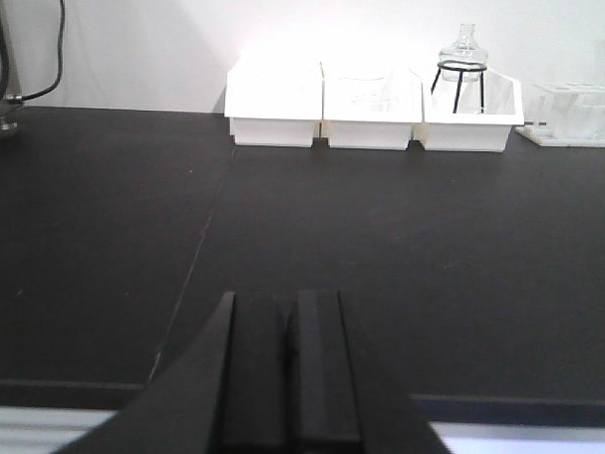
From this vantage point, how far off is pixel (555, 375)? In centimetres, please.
36.1
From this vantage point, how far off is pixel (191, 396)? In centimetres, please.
7.8
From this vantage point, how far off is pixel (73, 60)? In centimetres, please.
91.9
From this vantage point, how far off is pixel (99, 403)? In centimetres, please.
33.5
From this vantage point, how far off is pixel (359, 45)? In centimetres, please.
91.9
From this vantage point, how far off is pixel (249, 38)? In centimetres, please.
90.7
